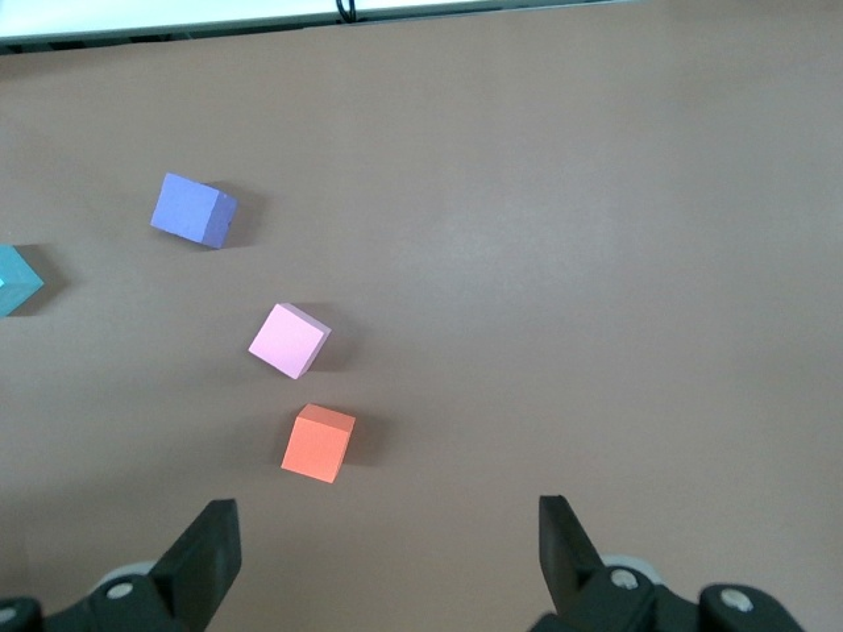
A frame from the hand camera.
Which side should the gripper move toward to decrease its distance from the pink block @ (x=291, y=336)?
Left.
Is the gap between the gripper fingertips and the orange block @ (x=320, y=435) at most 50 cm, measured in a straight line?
Yes.
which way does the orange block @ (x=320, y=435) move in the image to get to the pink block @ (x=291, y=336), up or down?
Up.
